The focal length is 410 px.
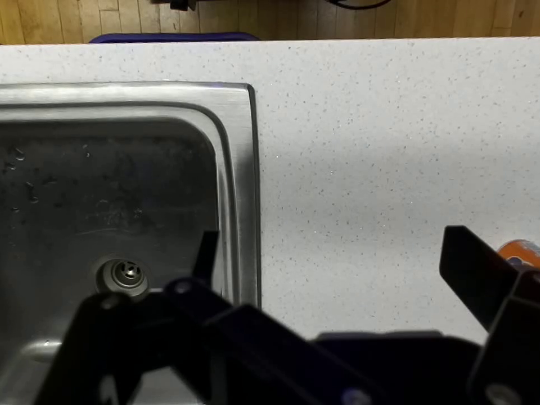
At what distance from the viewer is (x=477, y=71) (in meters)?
0.456

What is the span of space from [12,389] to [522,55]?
0.799 meters

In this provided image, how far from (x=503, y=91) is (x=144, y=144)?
446mm

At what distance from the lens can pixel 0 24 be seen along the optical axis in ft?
4.246

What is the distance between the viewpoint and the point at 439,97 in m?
0.462

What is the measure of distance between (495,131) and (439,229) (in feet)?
0.419

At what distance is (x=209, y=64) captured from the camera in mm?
441

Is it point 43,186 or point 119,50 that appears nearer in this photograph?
point 119,50

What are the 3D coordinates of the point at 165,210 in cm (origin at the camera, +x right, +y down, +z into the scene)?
(-15.6, 1.2, 60.5)

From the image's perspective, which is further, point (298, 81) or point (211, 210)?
point (211, 210)

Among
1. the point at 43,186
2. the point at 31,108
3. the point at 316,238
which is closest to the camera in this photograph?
the point at 31,108

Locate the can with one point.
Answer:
(538, 260)

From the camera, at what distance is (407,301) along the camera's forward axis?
537 millimetres

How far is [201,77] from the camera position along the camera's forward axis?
444 mm

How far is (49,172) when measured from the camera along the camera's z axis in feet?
1.906

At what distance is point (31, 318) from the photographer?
2.128 ft

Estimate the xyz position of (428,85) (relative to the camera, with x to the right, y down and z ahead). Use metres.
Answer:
(0.172, -0.128, 0.458)

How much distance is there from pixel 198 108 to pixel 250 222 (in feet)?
0.475
